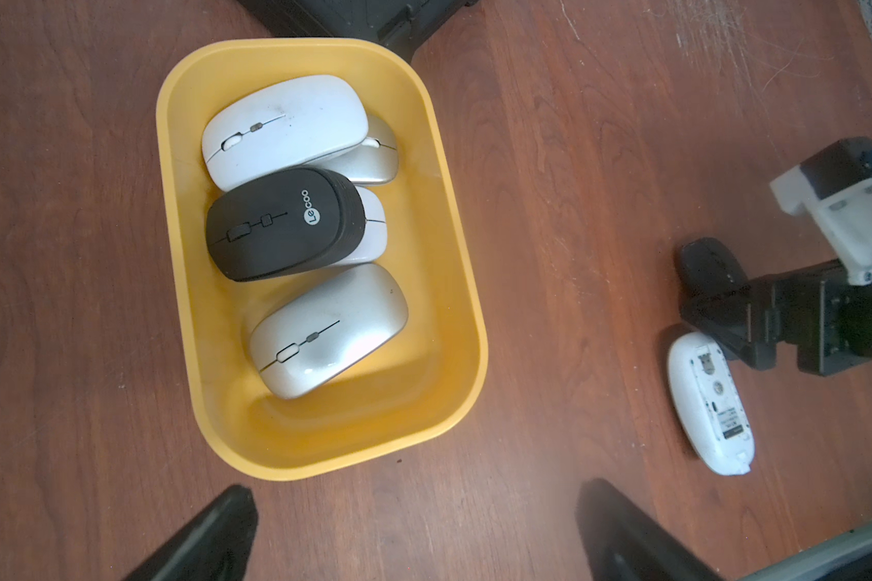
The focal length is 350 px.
right or left: the white mouse position relative to gripper in the photo? Answer in JSON. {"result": "right"}
Which direction, right or left, would a robot push the storage box at pixel [458, 247] to get it to the white mouse? Answer in JSON. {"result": "right"}
As the frame is displayed, does the white mouse sit down or up from the storage box at pixel [458, 247]? Answer in JSON. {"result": "down"}
